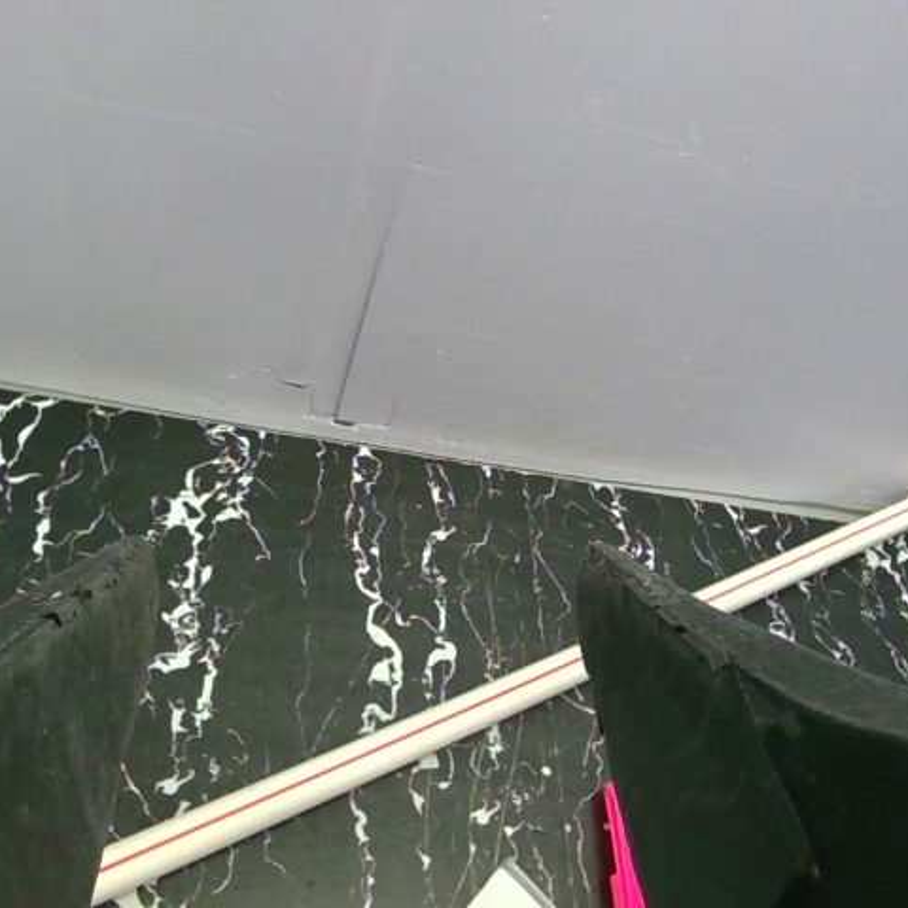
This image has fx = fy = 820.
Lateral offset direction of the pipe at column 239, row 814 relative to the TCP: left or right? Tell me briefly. Left, no doubt.
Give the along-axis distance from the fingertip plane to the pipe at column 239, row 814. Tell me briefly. Close to 2.2 inches.
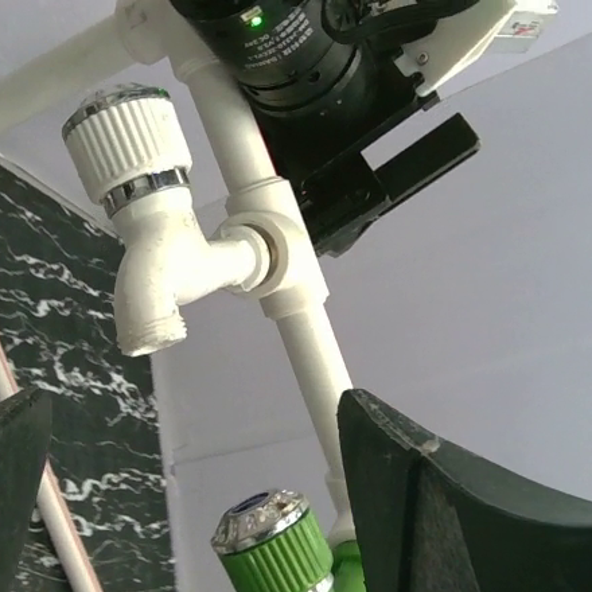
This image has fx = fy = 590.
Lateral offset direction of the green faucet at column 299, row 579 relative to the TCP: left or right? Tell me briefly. Right, no doubt.
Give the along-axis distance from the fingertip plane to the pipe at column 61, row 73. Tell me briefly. Close to 8.2 inches.
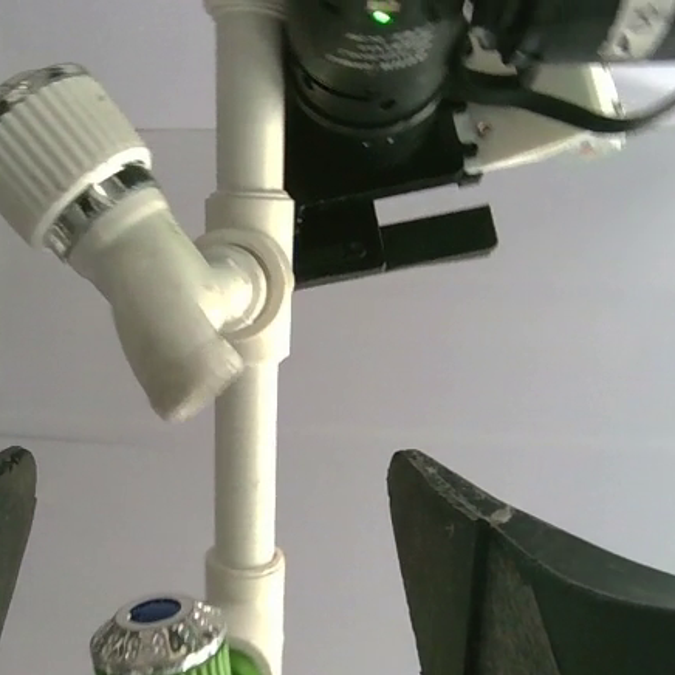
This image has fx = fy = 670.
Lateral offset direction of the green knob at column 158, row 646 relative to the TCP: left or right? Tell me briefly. Left, no doubt.
